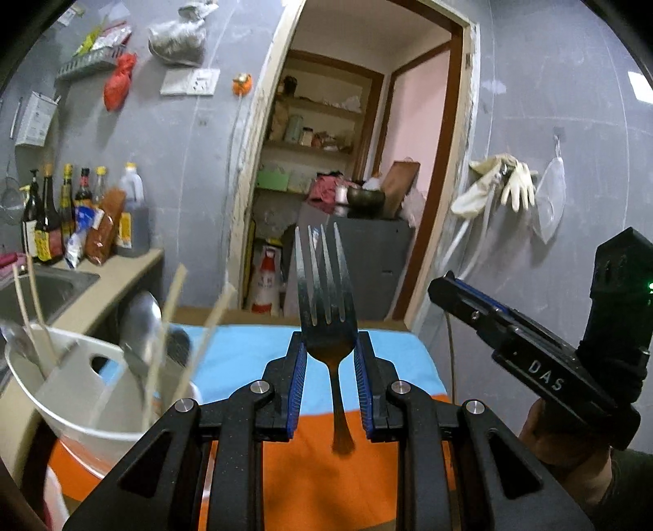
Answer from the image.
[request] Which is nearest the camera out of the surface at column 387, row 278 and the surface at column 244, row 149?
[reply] the surface at column 244, row 149
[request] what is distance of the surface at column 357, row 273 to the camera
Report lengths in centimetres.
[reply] roughly 126 cm
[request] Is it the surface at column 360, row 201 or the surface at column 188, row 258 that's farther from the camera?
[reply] the surface at column 360, row 201
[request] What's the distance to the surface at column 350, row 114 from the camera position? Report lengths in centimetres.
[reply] roughly 177 cm
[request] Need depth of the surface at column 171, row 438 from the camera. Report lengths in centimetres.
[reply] roughly 5 cm
